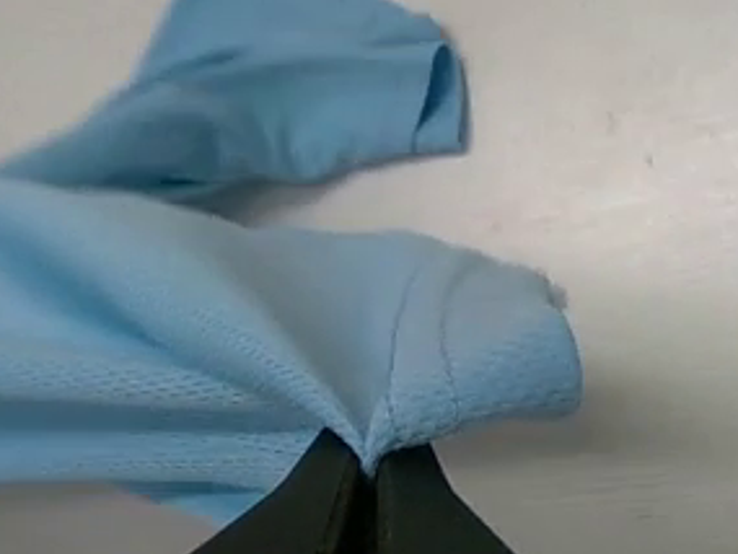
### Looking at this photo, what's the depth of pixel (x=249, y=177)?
Around 54.4 centimeters

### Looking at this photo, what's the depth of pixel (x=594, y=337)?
Around 45.8 centimeters

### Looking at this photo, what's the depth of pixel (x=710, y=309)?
Around 43.5 centimeters

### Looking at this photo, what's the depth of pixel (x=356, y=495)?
Around 10.8 centimeters

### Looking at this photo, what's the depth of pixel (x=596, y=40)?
Around 47.6 centimeters

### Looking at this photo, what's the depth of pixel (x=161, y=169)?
Around 55.0 centimeters

